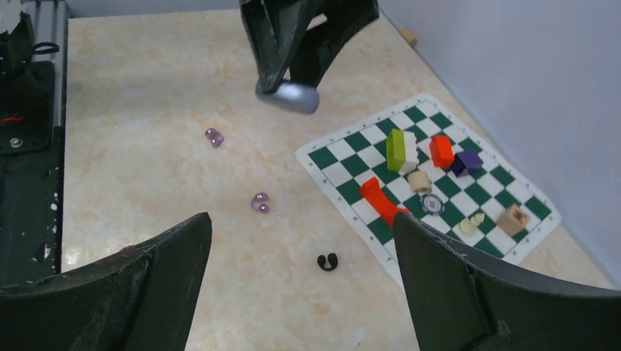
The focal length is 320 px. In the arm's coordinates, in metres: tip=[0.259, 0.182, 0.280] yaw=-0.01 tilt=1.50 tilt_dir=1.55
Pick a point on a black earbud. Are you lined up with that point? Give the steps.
Black earbud: at (326, 260)
Spot straight below the gripper: (267, 330)
Error right in the picture ≈ 0.071 m
Error up in the picture ≈ 0.087 m
Picture right, in the arm's axes = (cos(yaw), sin(yaw)) = (cos(-0.01), sin(-0.01)) = (1.000, -0.010)
Picture up, in the arm's axes = (-sin(yaw), cos(yaw)) = (0.010, 1.000)
Move = error right × picture right + error up × picture up = 0.071 × (1.000, -0.010) + 0.087 × (0.010, 1.000) = (0.072, 0.086) m
Target = tip + move = (0.259, 0.182) + (0.072, 0.086) = (0.331, 0.268) m
Distance to move = √(0.072² + 0.086²) = 0.112 m
Lined up (within 0.02 m)? 0.112 ≥ 0.02, so no
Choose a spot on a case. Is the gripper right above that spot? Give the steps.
Case: at (288, 96)
Spot straight below the gripper: (267, 330)
Error right in the picture ≈ -0.007 m, after correcting for the viewing angle (in raw pixels, the point is right of the landing spot)
Error up in the picture ≈ 0.157 m
Picture right, in the arm's axes = (cos(yaw), sin(yaw)) = (cos(-0.01), sin(-0.01)) = (1.000, -0.010)
Picture up, in the arm's axes = (-sin(yaw), cos(yaw)) = (0.010, 1.000)
Move = error right × picture right + error up × picture up = -0.007 × (1.000, -0.010) + 0.157 × (0.010, 1.000) = (-0.005, 0.157) m
Target = tip + move = (0.259, 0.182) + (-0.005, 0.157) = (0.254, 0.339) m
Distance to move = √((-0.005)² + 0.157²) = 0.157 m
Lined up (within 0.02 m)? 0.157 ≥ 0.02, so no
